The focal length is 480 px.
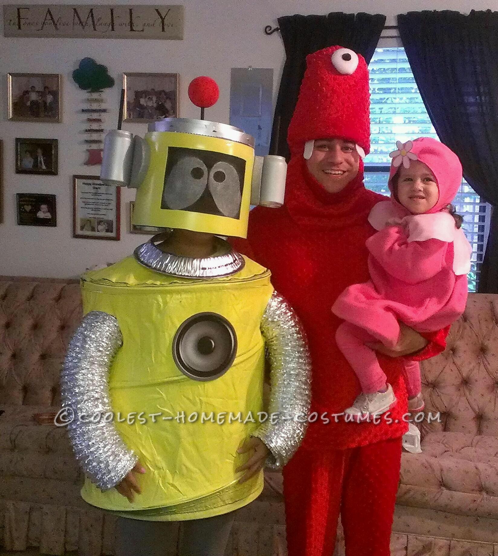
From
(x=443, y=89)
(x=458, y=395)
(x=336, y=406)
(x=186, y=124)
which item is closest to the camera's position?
(x=186, y=124)

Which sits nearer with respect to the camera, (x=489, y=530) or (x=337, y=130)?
(x=337, y=130)

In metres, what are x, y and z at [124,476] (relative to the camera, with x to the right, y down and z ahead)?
(-0.22, 0.35, 0.83)

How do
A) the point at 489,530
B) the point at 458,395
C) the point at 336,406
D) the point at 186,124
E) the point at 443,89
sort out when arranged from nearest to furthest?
the point at 186,124 < the point at 336,406 < the point at 489,530 < the point at 458,395 < the point at 443,89

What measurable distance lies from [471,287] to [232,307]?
2.07 m

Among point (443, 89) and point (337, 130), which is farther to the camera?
point (443, 89)

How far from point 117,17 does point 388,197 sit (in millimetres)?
2002

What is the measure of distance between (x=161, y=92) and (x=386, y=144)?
1.21 m

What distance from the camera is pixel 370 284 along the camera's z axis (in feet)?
3.48

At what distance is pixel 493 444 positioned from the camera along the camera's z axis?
1.71 metres

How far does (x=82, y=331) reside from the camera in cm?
88

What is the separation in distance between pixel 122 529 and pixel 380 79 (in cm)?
238

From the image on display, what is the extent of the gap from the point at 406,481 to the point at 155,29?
7.73ft

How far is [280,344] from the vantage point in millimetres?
956

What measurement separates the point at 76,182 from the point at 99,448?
202cm

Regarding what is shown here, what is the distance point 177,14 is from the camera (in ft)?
7.95

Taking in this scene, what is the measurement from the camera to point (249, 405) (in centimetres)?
94

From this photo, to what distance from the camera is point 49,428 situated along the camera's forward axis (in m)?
1.70

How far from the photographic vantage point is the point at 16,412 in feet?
6.15

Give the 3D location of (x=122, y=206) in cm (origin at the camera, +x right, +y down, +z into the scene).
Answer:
(-68, -39, 256)

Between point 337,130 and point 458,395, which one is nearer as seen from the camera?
point 337,130

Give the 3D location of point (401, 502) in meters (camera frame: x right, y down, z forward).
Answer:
(0.49, 0.72, 1.52)

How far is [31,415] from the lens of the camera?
6.01ft
